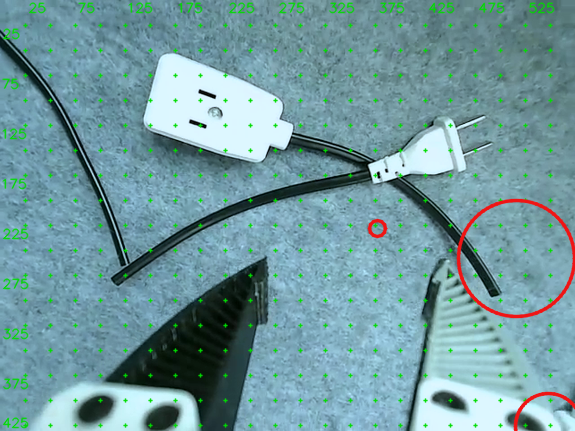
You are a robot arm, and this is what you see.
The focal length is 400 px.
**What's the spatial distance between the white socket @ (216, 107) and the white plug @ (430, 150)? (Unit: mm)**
roughly 89 mm

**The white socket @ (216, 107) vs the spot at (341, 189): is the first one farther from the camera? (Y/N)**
N

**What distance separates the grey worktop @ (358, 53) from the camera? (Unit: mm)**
roughly 166 mm

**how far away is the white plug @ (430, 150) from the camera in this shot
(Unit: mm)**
roughly 169 mm

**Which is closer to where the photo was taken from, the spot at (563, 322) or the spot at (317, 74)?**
the spot at (317, 74)

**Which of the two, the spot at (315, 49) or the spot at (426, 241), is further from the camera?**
the spot at (426, 241)

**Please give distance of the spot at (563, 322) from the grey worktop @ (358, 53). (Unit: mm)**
roughly 175 mm

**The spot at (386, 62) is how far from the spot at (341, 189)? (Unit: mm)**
roughly 57 mm

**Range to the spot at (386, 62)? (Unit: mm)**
roughly 167 mm

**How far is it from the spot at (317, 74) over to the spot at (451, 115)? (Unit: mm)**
roughly 60 mm

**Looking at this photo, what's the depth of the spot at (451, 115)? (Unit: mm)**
roughly 175 mm

